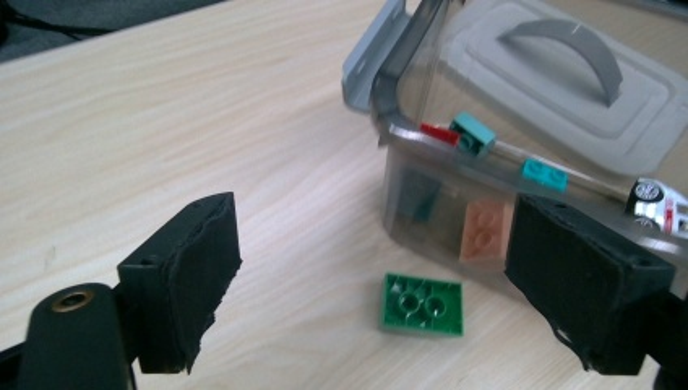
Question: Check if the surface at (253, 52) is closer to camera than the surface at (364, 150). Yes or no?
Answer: no

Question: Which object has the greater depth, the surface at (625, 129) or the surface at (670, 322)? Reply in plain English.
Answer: The surface at (625, 129) lies farther out.

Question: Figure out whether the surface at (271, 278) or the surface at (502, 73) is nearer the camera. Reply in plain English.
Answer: I'd say the surface at (271, 278).

